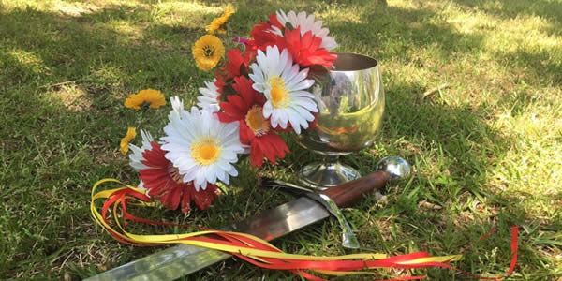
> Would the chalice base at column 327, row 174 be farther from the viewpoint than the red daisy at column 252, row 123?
Yes
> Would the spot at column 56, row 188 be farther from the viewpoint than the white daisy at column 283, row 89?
Yes
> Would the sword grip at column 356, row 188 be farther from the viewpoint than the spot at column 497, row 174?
No
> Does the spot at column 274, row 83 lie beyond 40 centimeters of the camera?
Yes
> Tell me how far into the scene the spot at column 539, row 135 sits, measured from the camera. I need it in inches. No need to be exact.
37 inches
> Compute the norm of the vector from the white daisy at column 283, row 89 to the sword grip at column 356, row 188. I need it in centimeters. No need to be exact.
16 centimeters
